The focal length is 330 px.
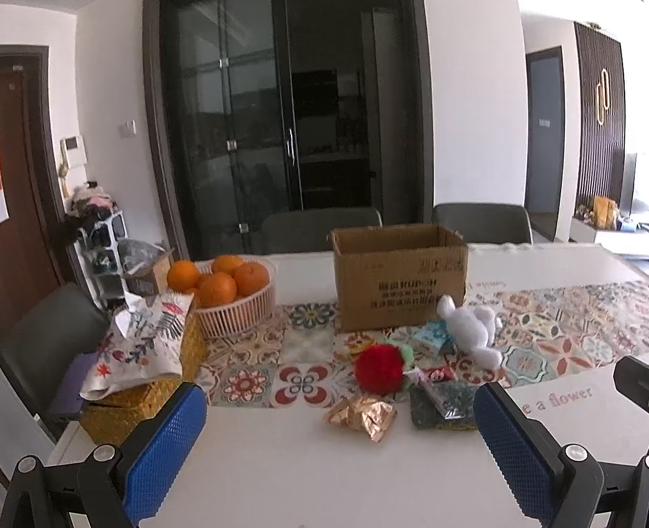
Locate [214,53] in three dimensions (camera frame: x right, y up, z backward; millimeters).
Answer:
(-636, 1216, -1504)

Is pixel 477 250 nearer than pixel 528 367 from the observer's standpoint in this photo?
No

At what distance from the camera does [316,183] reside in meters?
2.404

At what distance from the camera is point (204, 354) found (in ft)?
1.813

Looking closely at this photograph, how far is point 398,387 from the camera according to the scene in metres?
0.431

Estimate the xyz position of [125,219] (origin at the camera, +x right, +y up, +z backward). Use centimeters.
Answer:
(-127.6, 31.0, -180.0)

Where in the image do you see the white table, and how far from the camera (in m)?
[321,514], 0.273 m

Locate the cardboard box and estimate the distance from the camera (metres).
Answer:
(398,277), 0.536 metres

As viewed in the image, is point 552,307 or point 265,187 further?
point 265,187

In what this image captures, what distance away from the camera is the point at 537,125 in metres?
3.031

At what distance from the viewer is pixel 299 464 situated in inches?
13.32

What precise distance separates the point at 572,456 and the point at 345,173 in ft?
7.953

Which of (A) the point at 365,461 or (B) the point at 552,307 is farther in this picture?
(B) the point at 552,307

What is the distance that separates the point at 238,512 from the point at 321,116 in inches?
86.59

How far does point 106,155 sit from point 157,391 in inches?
75.67

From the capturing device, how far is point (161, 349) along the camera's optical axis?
0.348 m

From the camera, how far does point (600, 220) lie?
2066 mm

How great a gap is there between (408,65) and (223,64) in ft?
3.426

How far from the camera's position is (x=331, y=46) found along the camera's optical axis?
1.740 m
